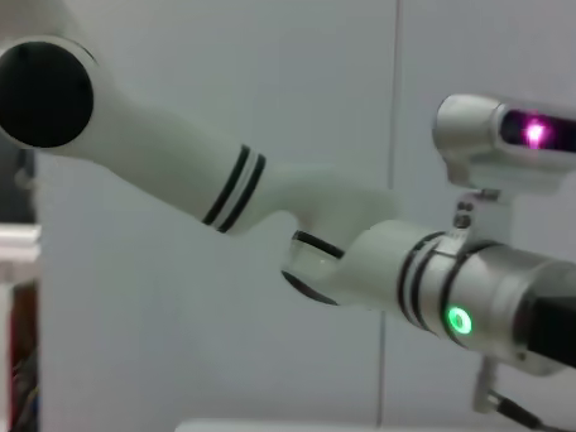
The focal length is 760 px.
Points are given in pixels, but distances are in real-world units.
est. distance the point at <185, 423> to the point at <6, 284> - 1.402 meters
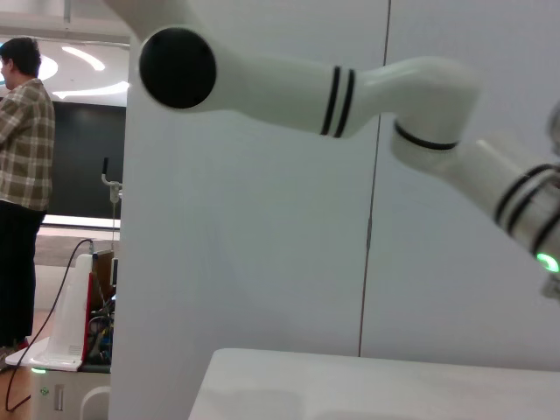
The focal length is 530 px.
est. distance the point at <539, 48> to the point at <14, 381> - 2.278 meters
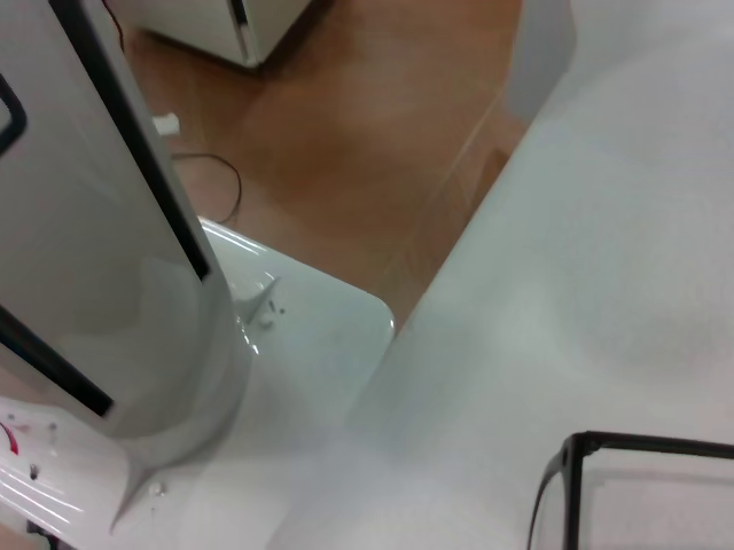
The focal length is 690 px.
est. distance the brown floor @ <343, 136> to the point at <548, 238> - 1.121 meters
